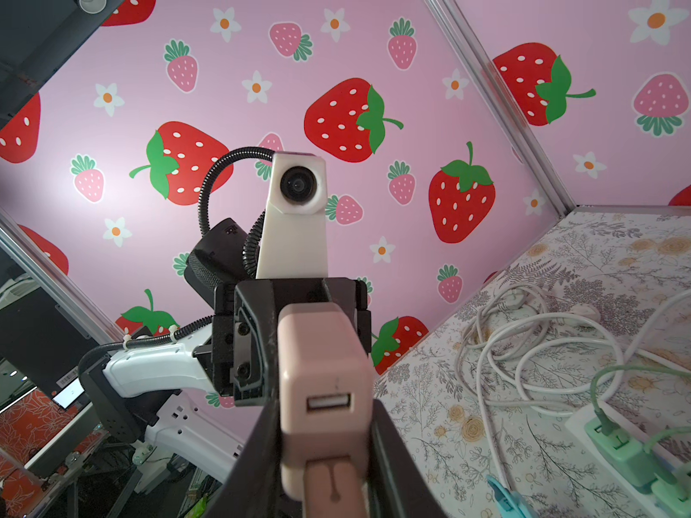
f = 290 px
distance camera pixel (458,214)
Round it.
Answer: 74 cm
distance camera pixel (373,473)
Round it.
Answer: 8 cm
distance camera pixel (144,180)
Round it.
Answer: 62 cm
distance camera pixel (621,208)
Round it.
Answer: 62 cm
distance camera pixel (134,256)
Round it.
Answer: 65 cm
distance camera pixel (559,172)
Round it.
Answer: 71 cm
